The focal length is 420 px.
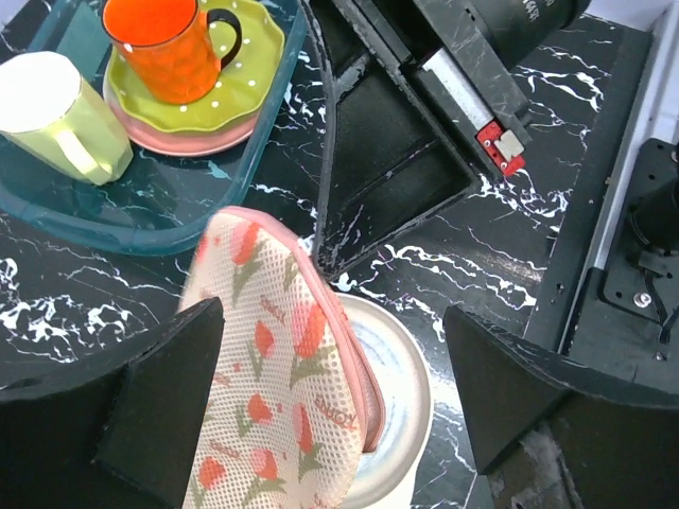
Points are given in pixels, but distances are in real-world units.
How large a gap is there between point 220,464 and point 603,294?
1.221ft

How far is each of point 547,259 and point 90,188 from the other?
488mm

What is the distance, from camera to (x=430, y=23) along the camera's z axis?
0.403 feet

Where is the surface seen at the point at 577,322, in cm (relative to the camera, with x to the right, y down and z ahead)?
(22.9, 6.3, 39.7)

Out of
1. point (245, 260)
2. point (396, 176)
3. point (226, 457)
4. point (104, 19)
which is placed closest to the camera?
point (396, 176)

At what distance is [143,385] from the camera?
0.288 ft

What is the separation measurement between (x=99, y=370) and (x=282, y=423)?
155mm

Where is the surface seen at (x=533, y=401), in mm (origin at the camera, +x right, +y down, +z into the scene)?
(38, 28, 80)

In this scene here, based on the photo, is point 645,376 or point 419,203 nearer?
point 419,203

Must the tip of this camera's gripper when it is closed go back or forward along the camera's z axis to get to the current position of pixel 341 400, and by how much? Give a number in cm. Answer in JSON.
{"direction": "forward", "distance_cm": 2.6}

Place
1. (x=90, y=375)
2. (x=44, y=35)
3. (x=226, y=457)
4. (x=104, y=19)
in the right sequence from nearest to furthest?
(x=90, y=375) < (x=226, y=457) < (x=104, y=19) < (x=44, y=35)

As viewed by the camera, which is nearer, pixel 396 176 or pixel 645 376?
pixel 396 176

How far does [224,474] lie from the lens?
26.6cm

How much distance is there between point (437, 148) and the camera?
0.153 metres

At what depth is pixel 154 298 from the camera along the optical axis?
1.340ft

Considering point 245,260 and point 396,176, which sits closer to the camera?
point 396,176

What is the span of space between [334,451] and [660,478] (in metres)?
0.149

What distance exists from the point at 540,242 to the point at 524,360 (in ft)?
1.228

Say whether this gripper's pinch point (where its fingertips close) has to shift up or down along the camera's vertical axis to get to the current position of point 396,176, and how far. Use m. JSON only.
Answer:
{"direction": "up", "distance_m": 0.052}

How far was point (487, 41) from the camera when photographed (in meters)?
0.131

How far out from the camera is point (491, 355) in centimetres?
10.5

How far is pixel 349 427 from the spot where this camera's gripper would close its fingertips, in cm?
6.0

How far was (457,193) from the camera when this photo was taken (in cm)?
15.5

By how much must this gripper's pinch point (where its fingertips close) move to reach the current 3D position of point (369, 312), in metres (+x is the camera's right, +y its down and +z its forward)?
(0.029, 0.031, 0.238)

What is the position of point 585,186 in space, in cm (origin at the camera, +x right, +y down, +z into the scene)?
(26.4, -7.8, 44.4)

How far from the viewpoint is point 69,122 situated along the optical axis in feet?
1.127

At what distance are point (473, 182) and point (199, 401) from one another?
119 millimetres
